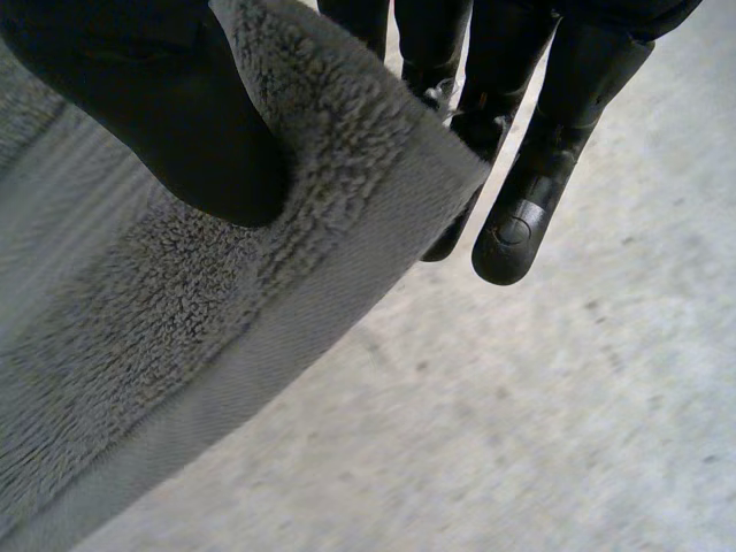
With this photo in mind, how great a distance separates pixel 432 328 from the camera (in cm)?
56.5

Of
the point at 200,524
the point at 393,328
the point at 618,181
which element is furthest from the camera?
the point at 618,181

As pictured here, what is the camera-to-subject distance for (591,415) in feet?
1.89

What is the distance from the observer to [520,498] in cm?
52.7

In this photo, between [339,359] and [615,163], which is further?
[615,163]

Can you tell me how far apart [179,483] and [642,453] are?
0.56 metres

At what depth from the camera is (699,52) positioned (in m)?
0.81

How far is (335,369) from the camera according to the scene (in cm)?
52.7

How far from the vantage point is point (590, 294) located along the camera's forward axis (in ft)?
2.05

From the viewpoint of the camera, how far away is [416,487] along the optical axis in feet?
1.67

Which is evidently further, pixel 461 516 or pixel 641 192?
pixel 641 192

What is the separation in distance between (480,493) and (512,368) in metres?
0.15

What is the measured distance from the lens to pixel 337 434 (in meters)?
0.51

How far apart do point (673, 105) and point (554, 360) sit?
1.685 feet

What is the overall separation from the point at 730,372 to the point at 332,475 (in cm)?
57.6

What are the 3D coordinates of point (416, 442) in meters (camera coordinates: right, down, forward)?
(0.061, 0.196, 0.522)

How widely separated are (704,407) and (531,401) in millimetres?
259

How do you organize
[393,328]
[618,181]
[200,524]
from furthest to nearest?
1. [618,181]
2. [393,328]
3. [200,524]

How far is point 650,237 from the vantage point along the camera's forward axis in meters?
0.67

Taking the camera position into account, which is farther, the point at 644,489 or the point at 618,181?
the point at 618,181

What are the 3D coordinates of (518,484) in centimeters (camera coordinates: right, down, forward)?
(18.2, 25.1, 53.1)

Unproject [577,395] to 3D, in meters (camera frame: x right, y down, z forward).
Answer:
(0.275, 0.158, 0.579)

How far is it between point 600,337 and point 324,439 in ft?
1.28
